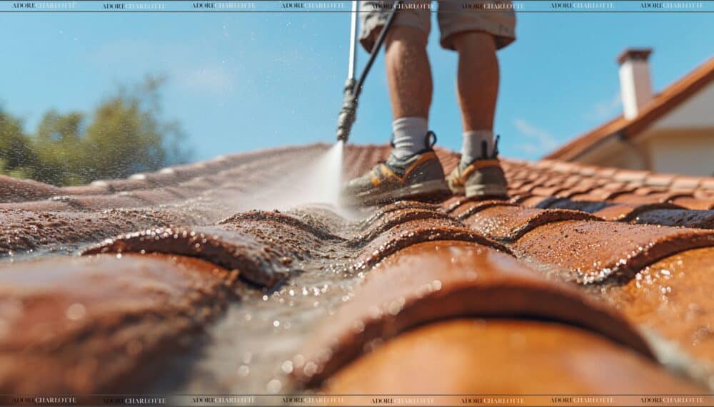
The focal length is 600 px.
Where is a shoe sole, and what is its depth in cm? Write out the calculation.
Position in the image: (409, 193)
Edges: (356, 200), (448, 188)
Size in the image = √((448 - 356)² + (200 - 188)²) = 93 px
Real size ≈ 24.1 cm
Depth = focal length × real size / size in the image = 600 × 24.1 / 93 = 155.5 cm
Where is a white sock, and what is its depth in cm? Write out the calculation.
Position in the image: (409, 136)
Edges: (398, 157), (418, 117)
Size in the image = √((418 - 398)² + (157 - 117)²) = 45 px
Real size ≈ 11.7 cm
Depth = focal length × real size / size in the image = 600 × 11.7 / 45 = 156.0 cm
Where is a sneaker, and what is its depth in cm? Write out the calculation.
Position in the image: (400, 179)
Edges: (342, 194), (442, 169)
Size in the image = √((442 - 342)² + (194 - 169)²) = 103 px
Real size ≈ 27.2 cm
Depth = focal length × real size / size in the image = 600 × 27.2 / 103 = 158.4 cm
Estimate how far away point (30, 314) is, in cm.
59.1
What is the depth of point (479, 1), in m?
1.644
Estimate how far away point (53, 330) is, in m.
0.578
